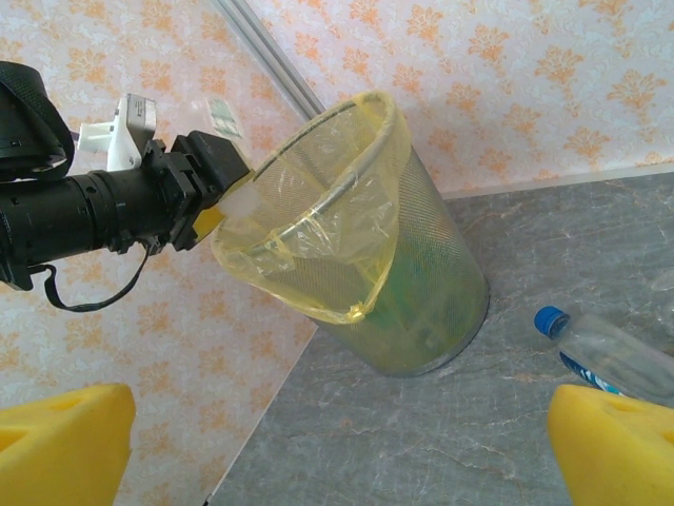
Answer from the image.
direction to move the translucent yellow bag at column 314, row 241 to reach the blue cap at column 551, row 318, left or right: right
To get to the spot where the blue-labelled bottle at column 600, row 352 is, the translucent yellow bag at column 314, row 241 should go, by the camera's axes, 0.26m to the right, 0.10m down and 0.01m forward.
